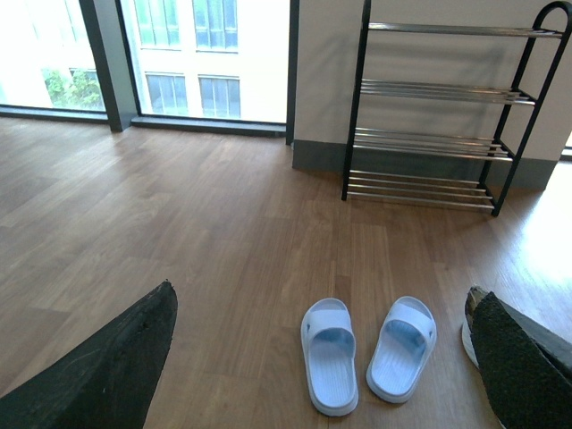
For the spot at pixel (136, 362) and the spot at pixel (466, 123), whose distance to the camera is larger?
[A] the spot at pixel (466, 123) [B] the spot at pixel (136, 362)
[A] the spot at pixel (466, 123)
Of the spot at pixel (273, 165) and the spot at pixel (534, 274), which lies nearer to the camera?
[A] the spot at pixel (534, 274) [B] the spot at pixel (273, 165)
[A] the spot at pixel (534, 274)
Please tell me the depth of the spot at pixel (182, 253) as seen from the camera.
[A] 18 in [B] 37 in
[B] 37 in
